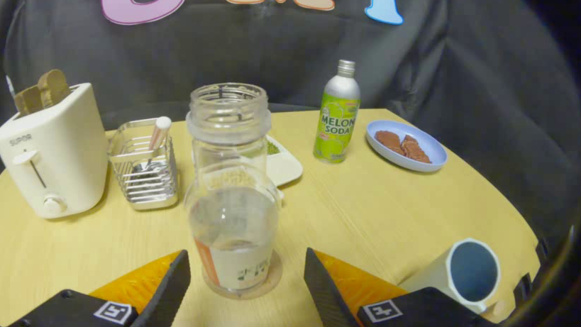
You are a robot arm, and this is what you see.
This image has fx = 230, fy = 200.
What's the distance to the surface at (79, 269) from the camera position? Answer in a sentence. The camera is 0.148 m from the surface at (79, 269).
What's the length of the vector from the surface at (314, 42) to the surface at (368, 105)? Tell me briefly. Close to 0.322 m.
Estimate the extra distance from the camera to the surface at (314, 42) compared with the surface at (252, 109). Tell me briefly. By about 0.505 m.
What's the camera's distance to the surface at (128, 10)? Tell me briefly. Approximately 0.360 m.
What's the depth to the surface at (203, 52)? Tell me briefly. Estimated at 0.518 m.
